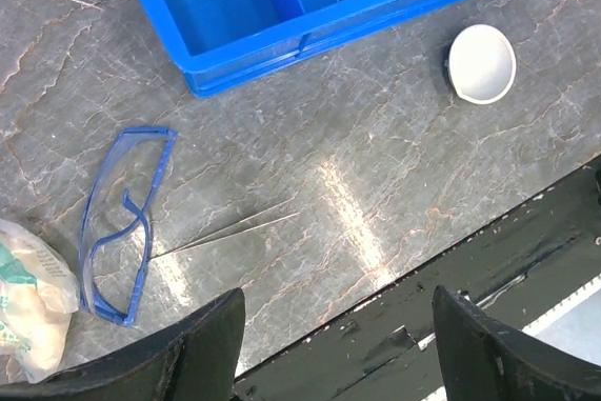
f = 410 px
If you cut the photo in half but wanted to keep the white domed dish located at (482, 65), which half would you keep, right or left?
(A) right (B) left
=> (A)
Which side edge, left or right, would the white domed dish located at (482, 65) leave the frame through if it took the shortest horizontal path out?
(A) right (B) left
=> (A)
